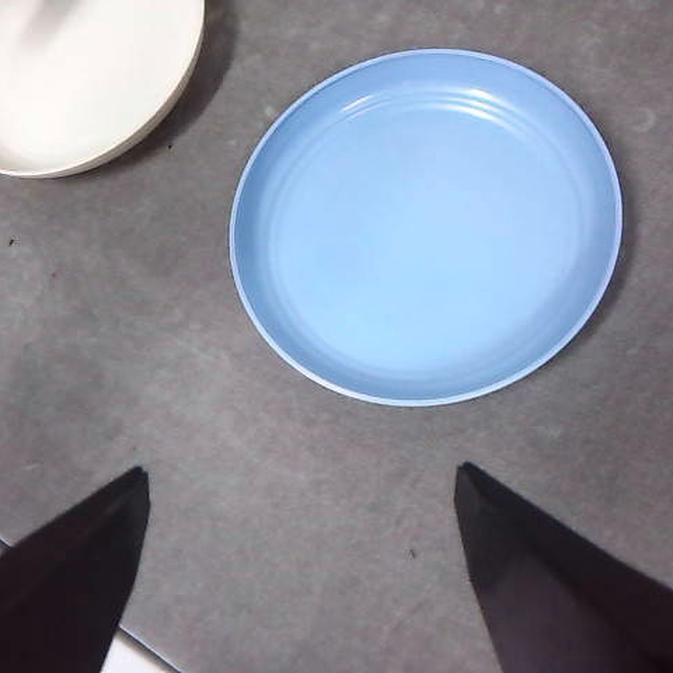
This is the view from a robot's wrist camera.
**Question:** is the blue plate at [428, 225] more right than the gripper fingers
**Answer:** Yes

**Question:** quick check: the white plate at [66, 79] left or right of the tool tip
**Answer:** Left

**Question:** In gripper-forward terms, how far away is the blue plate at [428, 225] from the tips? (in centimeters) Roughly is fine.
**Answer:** Approx. 24 centimeters

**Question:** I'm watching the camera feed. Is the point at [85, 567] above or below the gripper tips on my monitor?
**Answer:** Below

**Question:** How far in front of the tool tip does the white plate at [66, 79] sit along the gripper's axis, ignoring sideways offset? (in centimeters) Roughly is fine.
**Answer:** Approx. 36 centimeters

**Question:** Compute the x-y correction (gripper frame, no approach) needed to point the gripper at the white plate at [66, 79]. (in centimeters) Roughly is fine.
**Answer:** Left 16 centimeters; up 8 centimeters

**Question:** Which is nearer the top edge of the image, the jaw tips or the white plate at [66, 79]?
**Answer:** The white plate at [66, 79]

